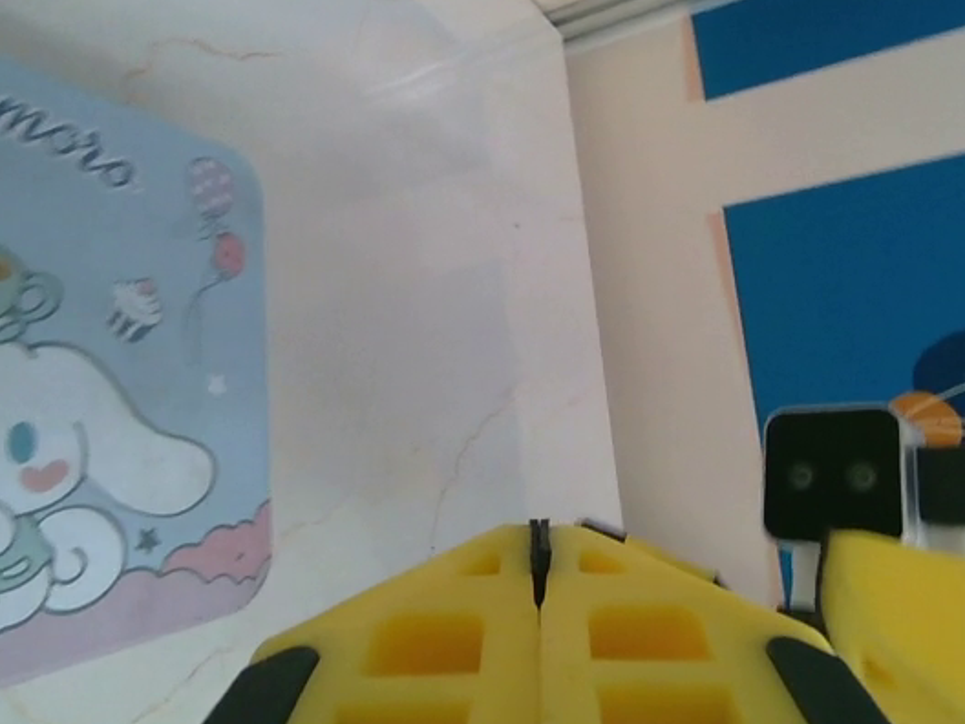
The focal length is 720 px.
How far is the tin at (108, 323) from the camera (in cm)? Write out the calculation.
Real size ≈ 12.7 cm
Endpoints: (108, 101), (108, 651)
Apparent size = 651 − 101 = 550 px
Distance from the camera = focal length × real size / apparent size = 720 × 12.7 / 550 = 16.6 cm
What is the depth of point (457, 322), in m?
0.457
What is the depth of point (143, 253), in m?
0.178
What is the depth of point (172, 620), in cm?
16.8
